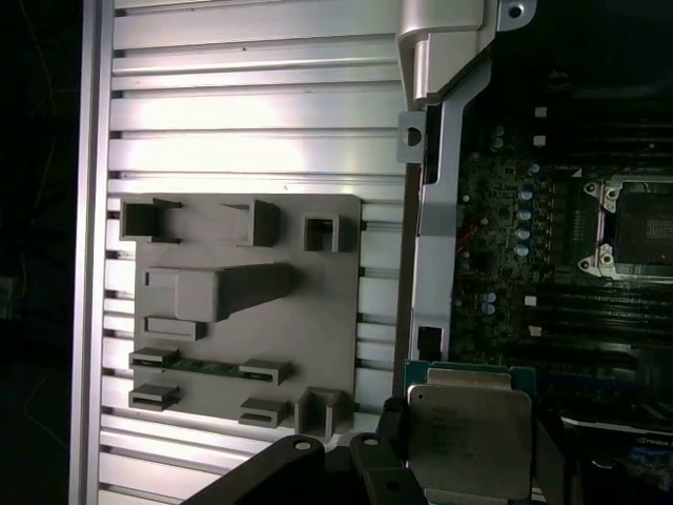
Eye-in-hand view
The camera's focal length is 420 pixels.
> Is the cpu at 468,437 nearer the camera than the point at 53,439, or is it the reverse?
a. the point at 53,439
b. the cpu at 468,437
b
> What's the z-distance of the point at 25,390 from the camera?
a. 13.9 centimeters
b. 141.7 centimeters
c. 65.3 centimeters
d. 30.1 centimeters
b
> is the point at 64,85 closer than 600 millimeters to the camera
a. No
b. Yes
a
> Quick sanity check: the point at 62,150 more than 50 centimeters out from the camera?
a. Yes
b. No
a
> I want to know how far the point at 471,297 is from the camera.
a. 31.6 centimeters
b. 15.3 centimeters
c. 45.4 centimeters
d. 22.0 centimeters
a
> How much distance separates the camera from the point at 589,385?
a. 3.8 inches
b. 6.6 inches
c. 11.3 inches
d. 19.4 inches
c
